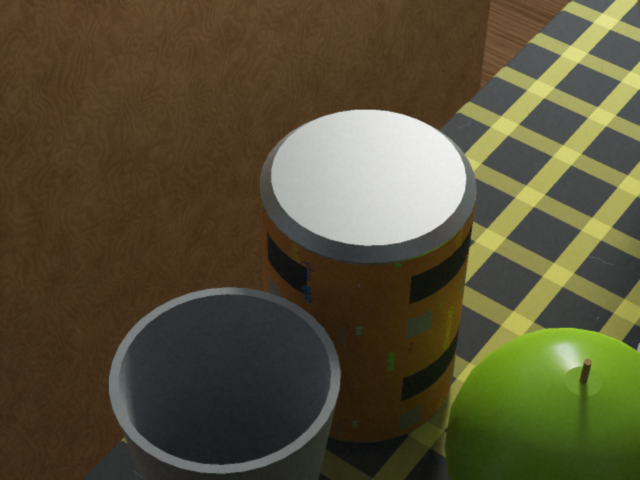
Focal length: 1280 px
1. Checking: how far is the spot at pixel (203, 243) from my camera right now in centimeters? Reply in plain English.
The spot at pixel (203, 243) sits about 83.9 centimeters away.
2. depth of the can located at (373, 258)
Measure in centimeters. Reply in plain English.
The camera is 41.3 centimeters from the can located at (373, 258).
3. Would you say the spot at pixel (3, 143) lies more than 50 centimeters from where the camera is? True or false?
True.
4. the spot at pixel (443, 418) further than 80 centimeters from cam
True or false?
False.
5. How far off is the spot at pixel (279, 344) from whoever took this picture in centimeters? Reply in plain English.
Estimated at 43.6 centimeters.
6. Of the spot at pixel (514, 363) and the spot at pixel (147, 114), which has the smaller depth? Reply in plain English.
That's the spot at pixel (514, 363).
